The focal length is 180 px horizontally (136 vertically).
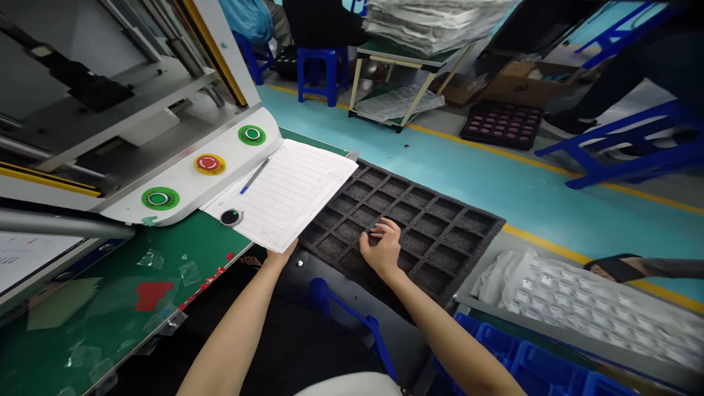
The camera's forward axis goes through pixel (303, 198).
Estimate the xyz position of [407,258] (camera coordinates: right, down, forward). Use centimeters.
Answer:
(24.2, 18.4, 40.7)

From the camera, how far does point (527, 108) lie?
3.340 ft

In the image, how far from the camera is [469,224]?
0.424 m

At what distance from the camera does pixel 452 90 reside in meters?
1.131

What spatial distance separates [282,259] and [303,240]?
0.086 metres

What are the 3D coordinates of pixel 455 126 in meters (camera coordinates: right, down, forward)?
(1.006, -0.635, 1.162)

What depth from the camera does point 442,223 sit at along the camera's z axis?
43.9 cm

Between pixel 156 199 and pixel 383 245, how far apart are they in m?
0.441

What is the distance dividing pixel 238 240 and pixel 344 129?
1.262 metres

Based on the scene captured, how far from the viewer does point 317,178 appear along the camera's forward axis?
1.245 feet

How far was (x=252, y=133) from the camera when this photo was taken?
1.220 feet

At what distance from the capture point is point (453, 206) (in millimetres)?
446

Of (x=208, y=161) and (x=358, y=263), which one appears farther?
(x=358, y=263)

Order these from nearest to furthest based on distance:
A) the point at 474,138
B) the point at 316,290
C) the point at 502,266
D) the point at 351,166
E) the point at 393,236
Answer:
the point at 393,236 → the point at 351,166 → the point at 316,290 → the point at 502,266 → the point at 474,138

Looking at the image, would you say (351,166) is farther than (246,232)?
Yes

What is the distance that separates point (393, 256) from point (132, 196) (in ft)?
1.678

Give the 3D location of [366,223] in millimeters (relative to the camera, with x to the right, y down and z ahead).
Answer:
(161, 84, 446)

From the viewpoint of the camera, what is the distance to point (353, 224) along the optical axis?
0.463 metres

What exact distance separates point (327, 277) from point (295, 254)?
22.0cm

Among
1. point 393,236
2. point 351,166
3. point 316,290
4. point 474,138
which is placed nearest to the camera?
point 393,236

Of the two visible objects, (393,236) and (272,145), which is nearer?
(393,236)

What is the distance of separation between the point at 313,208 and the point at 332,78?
57.86 inches

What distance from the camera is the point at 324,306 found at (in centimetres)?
63.0
